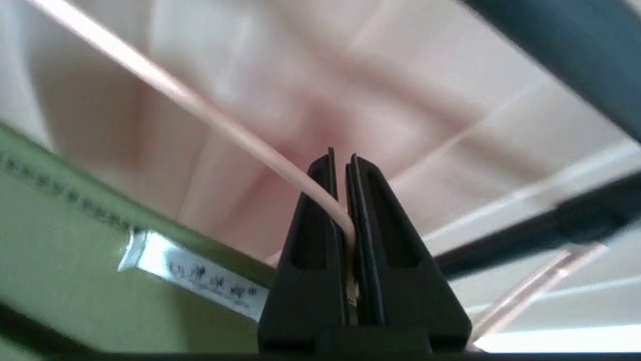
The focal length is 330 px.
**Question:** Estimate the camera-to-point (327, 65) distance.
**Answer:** Looks like 35.2 cm.

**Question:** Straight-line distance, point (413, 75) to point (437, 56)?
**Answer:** Estimated: 3.2 cm.

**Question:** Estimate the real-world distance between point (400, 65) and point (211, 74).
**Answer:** About 20.8 cm.

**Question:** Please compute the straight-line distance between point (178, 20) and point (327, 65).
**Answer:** Roughly 15.4 cm in a straight line.

